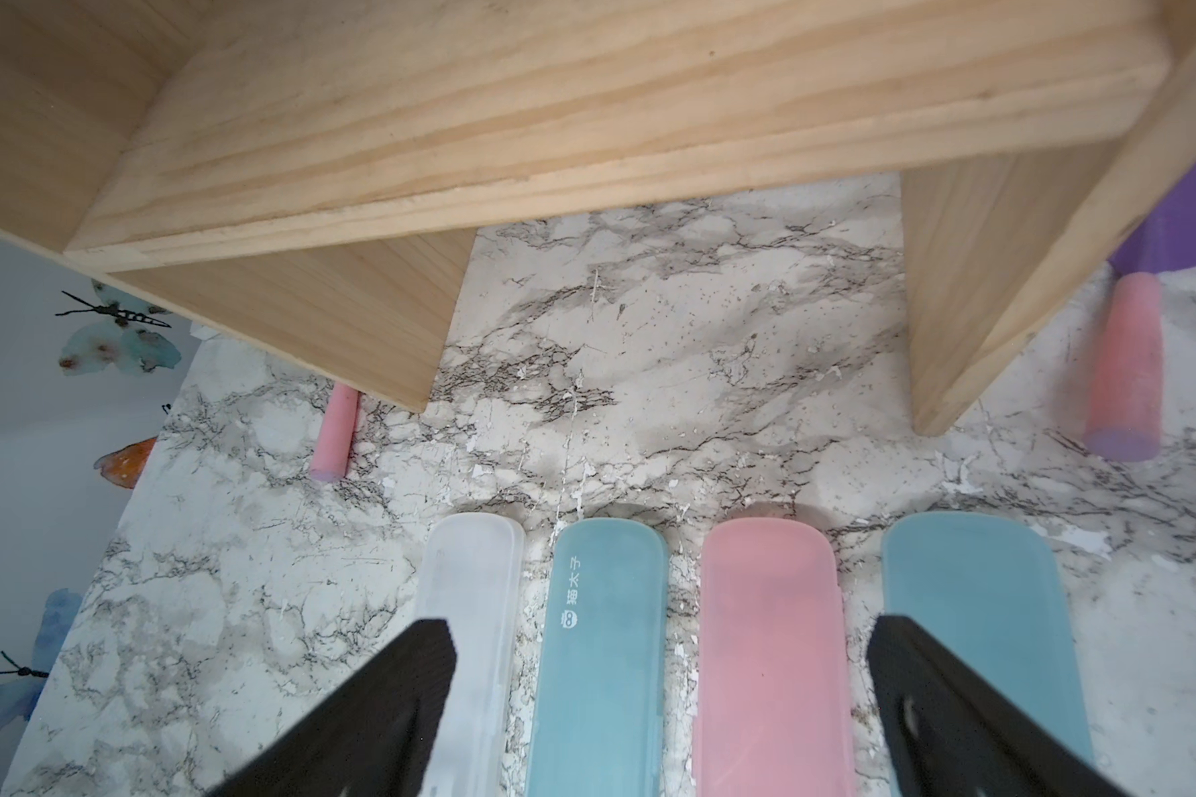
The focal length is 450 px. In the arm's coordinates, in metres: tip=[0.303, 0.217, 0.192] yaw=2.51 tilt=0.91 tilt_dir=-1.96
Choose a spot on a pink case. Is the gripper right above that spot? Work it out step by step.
Pink case: at (771, 734)
Where the gripper would land: (743, 622)
Offset right in the image ≈ 0.008 m
Offset up in the image ≈ -0.050 m
Image right, in the arm's axes = (cos(yaw), sin(yaw)) = (cos(2.51), sin(2.51)) = (-0.807, 0.590)
Image up, in the arm's axes = (-sin(yaw), cos(yaw)) = (-0.590, -0.807)
Move = offset right × image right + offset up × image up = 0.008 × (-0.807, 0.590) + (-0.050) × (-0.590, -0.807) = (0.023, 0.045) m
Goal = tip + move = (0.303, 0.217) + (0.023, 0.045) = (0.326, 0.262) m
Length of the move = √(0.023² + 0.045²) = 0.051 m
Lined up (within 0.02 m)? 0.051 ≥ 0.02, so no
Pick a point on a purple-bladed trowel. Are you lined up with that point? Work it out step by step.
Purple-bladed trowel: at (1133, 348)
Where the gripper would land: (743, 622)
Offset right in the image ≈ 0.202 m
Offset up in the image ≈ 0.118 m
Image right, in the arm's axes = (cos(yaw), sin(yaw)) = (cos(2.51), sin(2.51)) = (-0.807, 0.590)
Image up, in the arm's axes = (-sin(yaw), cos(yaw)) = (-0.590, -0.807)
Move = offset right × image right + offset up × image up = 0.202 × (-0.807, 0.590) + 0.118 × (-0.590, -0.807) = (-0.233, 0.024) m
Goal = tip + move = (0.303, 0.217) + (-0.233, 0.024) = (0.070, 0.241) m
Length of the move = √((-0.233)² + 0.024²) = 0.234 m
Lined up (within 0.02 m)? 0.234 ≥ 0.02, so no
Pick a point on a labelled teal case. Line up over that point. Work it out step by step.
Labelled teal case: at (597, 720)
Where the gripper would land: (743, 622)
Offset right in the image ≈ -0.087 m
Offset up in the image ≈ -0.049 m
Image right, in the arm's axes = (cos(yaw), sin(yaw)) = (cos(2.51), sin(2.51)) = (-0.807, 0.590)
Image up, in the arm's axes = (-sin(yaw), cos(yaw)) = (-0.590, -0.807)
Move = offset right × image right + offset up × image up = -0.087 × (-0.807, 0.590) + (-0.049) × (-0.590, -0.807) = (0.099, -0.012) m
Goal = tip + move = (0.303, 0.217) + (0.099, -0.012) = (0.402, 0.205) m
Length of the move = √(0.099² + (-0.012)²) = 0.100 m
Lined up before moving (within 0.02 m)? 0.100 ≥ 0.02, so no
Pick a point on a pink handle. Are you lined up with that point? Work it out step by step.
Pink handle: at (1124, 409)
Where the gripper would land: (743, 622)
Offset right in the image ≈ 0.184 m
Offset up in the image ≈ 0.087 m
Image right, in the arm's axes = (cos(yaw), sin(yaw)) = (cos(2.51), sin(2.51)) = (-0.807, 0.590)
Image up, in the arm's axes = (-sin(yaw), cos(yaw)) = (-0.590, -0.807)
Move = offset right × image right + offset up × image up = 0.184 × (-0.807, 0.590) + 0.087 × (-0.590, -0.807) = (-0.200, 0.038) m
Goal = tip + move = (0.303, 0.217) + (-0.200, 0.038) = (0.103, 0.255) m
Length of the move = √((-0.200)² + 0.038²) = 0.204 m
Lined up (within 0.02 m)? 0.204 ≥ 0.02, so no
